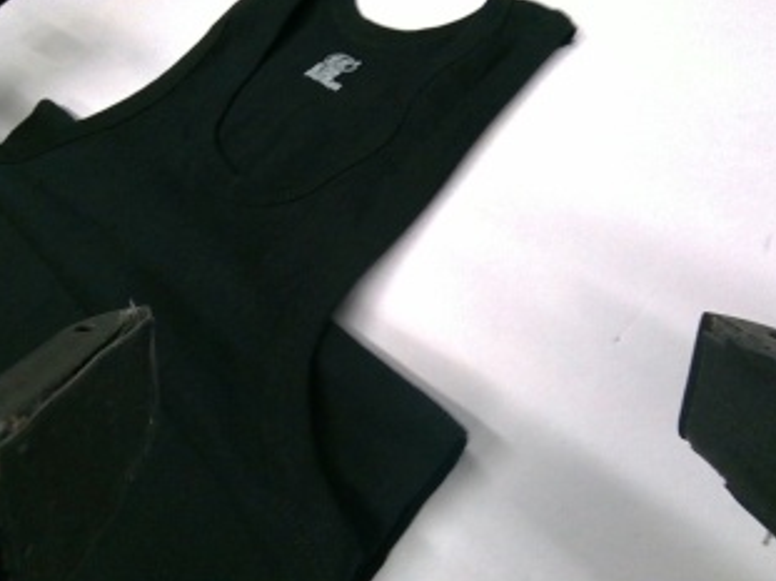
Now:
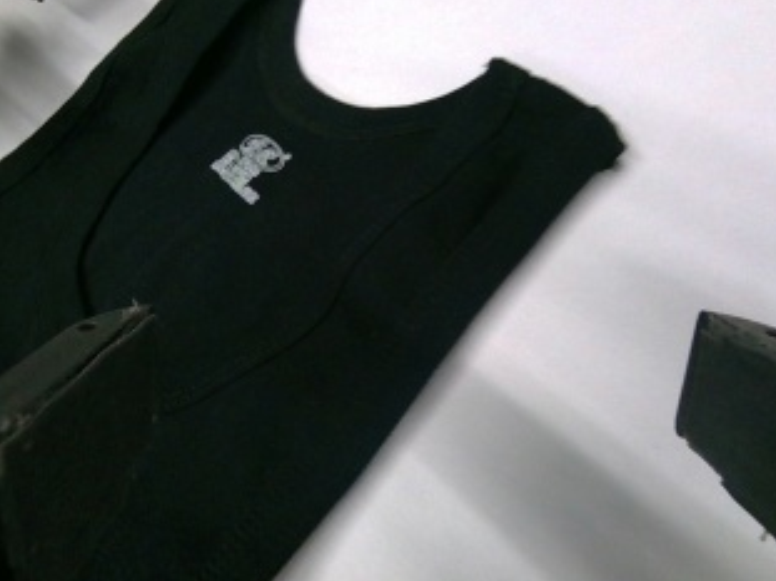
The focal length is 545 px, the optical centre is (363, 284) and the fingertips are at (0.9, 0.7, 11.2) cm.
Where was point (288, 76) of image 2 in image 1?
[353, 18]
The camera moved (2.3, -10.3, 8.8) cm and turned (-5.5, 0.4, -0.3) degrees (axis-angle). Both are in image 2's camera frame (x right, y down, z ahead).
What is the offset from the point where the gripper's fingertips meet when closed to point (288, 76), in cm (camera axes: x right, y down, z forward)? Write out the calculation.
Match in image 1: (353, 18)
Lens distortion: small
Without the rotation = (353, 18) rotated by (5.5, -0.4, 0.3) degrees = (350, -50)
Parallax in y = -50 - 76 = -126 px
Pixels from centre = -50 - 284 = -334 px
Depth = (focal length * move down - pixels from centre * move ahead) / parallax = (545 * (-10.3) - (-334) * 8.8) / (-126) = (-5613.5 - (-2939.2)) / (-126) = -2674.3 / (-126) = 21.2 cm
Right of the camera = (x - centre x) * depth / focal length = (288 - 363) * 21.2 / 545 = -2.9 cm
Down from the camera = (y - centre y) * depth / focal length = (76 - 284) * 21.2 / 545 = -8.1 cm
From the fingertips = (right, down, depth) - fingertips = (-2.9, -8.1, 21.2) - (0.9, 0.7, 11.2) = (-3.8, -8.8, 10.0) cm
Between the fingers? no
